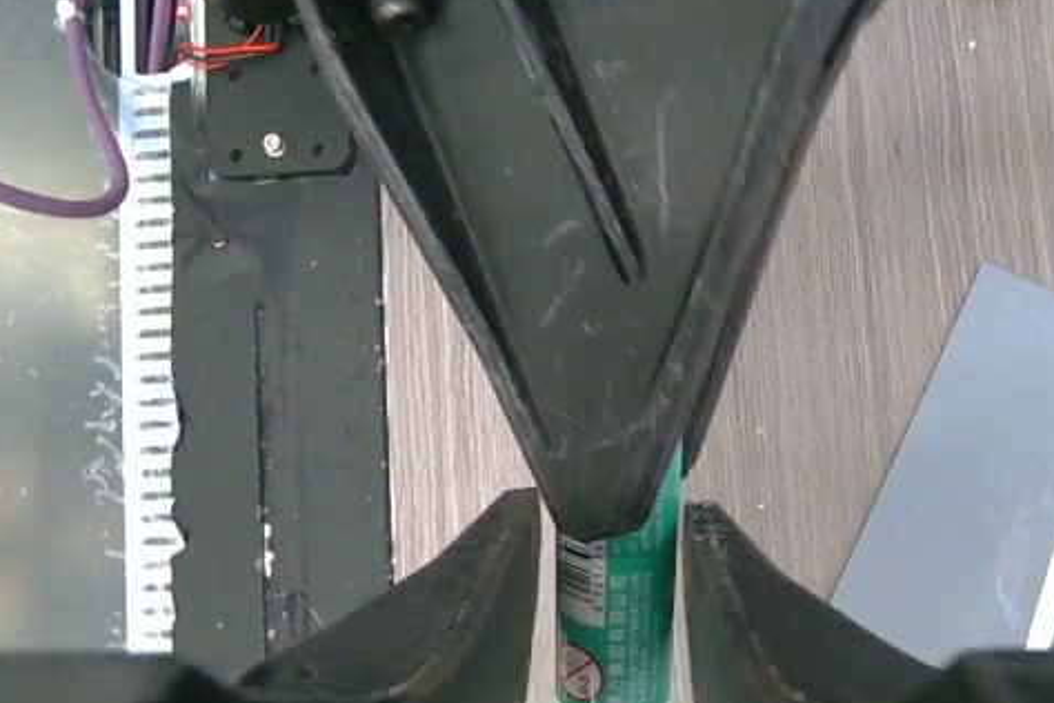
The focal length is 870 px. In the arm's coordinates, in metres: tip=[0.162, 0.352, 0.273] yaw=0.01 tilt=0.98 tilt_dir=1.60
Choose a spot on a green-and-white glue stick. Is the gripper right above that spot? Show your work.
Green-and-white glue stick: at (612, 581)
Spot straight below the gripper: (607, 520)
Error right in the picture ≈ 0.002 m
Error up in the picture ≈ -0.008 m
Picture right, in the arm's axes = (cos(yaw), sin(yaw)) = (cos(0.01), sin(0.01)) = (1.000, 0.010)
Picture up, in the arm's axes = (-sin(yaw), cos(yaw)) = (-0.010, 1.000)
Move = error right × picture right + error up × picture up = 0.002 × (1.000, 0.010) + (-0.008) × (-0.010, 1.000) = (0.002, -0.008) m
Target = tip + move = (0.162, 0.352) + (0.002, -0.008) = (0.164, 0.344) m
Distance to move = √(0.002² + (-0.008)²) = 0.008 m
Lined up (within 0.02 m)? 0.008 < 0.02, so yes
